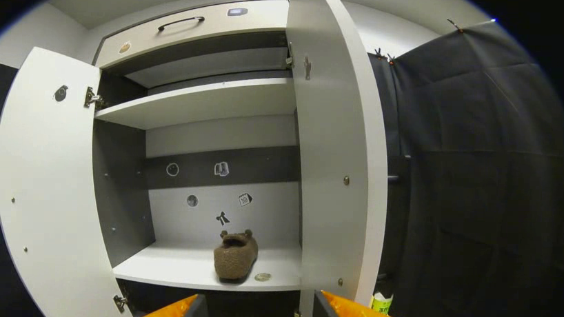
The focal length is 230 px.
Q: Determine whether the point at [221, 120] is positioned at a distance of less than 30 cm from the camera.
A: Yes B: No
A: B
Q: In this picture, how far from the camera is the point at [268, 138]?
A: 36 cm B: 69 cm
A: B
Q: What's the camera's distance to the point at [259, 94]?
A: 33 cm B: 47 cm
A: B
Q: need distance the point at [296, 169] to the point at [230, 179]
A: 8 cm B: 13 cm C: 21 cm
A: C
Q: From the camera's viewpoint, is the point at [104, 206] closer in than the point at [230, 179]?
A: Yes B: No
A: A
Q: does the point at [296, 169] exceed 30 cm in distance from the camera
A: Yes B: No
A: A
